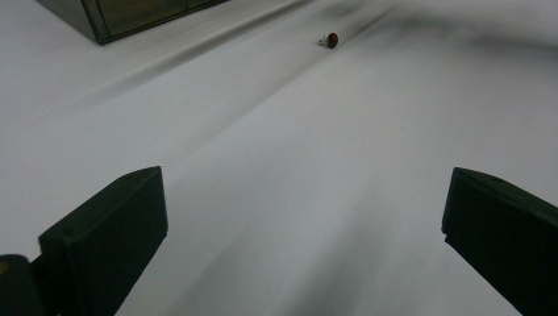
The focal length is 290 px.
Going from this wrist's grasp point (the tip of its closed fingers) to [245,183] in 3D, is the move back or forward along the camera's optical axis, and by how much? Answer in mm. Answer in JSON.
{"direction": "forward", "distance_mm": 34}

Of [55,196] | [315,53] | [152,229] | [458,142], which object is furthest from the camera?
[315,53]

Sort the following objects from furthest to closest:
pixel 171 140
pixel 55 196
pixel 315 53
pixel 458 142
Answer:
pixel 315 53 > pixel 458 142 > pixel 171 140 > pixel 55 196

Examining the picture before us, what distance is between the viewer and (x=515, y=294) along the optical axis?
0.064 m

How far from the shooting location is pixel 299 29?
0.258 meters

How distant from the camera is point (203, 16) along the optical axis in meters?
0.253

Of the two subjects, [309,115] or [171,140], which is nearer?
[171,140]

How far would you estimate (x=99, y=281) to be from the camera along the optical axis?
6.2cm

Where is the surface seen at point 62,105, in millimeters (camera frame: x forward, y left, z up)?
(167, 127, 30)

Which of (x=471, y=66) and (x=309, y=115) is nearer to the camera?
(x=309, y=115)

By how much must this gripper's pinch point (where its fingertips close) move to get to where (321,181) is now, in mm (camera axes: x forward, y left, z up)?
(41, -13, -6)

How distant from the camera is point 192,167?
149 millimetres

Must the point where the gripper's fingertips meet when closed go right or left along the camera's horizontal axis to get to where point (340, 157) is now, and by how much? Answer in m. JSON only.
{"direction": "right", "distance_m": 0.026}

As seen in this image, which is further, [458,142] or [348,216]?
[458,142]

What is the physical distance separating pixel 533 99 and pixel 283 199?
232mm

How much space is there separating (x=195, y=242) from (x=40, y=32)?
21.0cm

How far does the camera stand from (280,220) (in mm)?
136

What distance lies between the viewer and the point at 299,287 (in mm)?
117

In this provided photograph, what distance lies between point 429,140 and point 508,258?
0.131m

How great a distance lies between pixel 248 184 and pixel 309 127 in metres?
0.058

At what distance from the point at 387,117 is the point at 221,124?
110 mm

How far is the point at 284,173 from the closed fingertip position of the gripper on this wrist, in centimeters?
4.2

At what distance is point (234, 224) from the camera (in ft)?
0.434

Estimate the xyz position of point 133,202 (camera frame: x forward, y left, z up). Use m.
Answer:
(0.072, 0.037, -0.011)

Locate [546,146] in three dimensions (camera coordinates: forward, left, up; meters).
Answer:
(0.193, -0.183, 0.007)

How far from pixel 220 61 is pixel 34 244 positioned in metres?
0.155

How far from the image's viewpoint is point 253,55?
0.222 metres
